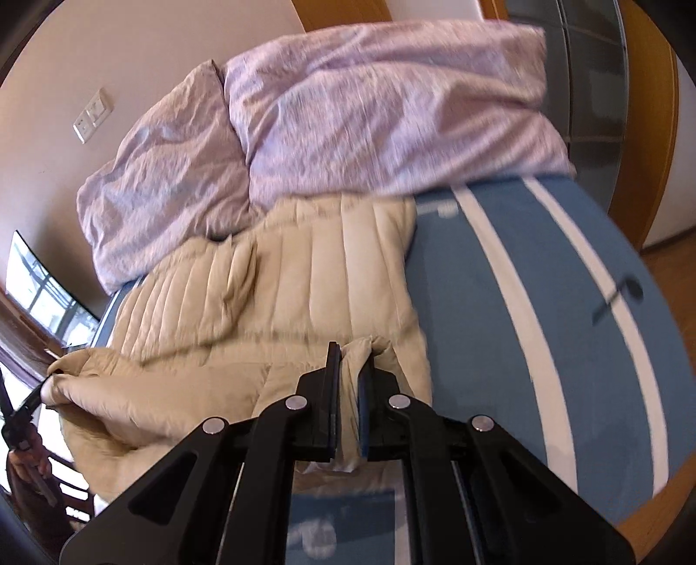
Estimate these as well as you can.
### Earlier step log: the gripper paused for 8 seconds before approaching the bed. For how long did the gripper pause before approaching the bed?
8 seconds

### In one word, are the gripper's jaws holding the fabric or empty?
Holding

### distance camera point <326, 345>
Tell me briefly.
Estimated at 25.1 centimetres.

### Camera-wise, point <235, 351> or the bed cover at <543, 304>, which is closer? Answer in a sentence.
Pretty sure it's the bed cover at <543, 304>.

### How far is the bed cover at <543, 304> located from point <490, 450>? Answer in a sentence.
They're about 24.3 centimetres apart.

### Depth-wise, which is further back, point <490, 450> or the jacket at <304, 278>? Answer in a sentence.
The jacket at <304, 278> is further away.

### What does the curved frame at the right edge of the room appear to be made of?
It appears to be made of wood.

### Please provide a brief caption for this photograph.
Gripper handling a beige padded jacket on a bed

